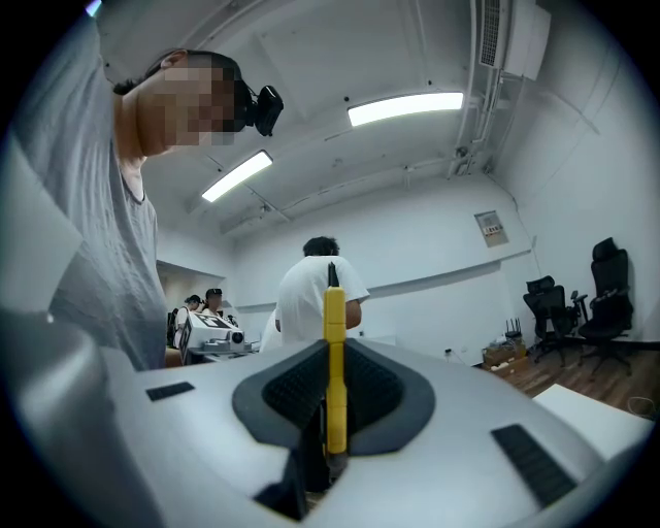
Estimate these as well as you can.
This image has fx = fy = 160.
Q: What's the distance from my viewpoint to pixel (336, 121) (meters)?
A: 1.42 m
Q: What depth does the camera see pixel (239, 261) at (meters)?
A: 3.23 m
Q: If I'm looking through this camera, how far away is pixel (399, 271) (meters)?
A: 2.13 m
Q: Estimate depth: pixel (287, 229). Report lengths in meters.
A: 2.95 m
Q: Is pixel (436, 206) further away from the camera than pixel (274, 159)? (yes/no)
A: Yes
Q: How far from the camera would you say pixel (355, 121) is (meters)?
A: 1.16 m
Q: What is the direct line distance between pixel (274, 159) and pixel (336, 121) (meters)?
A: 0.92 m
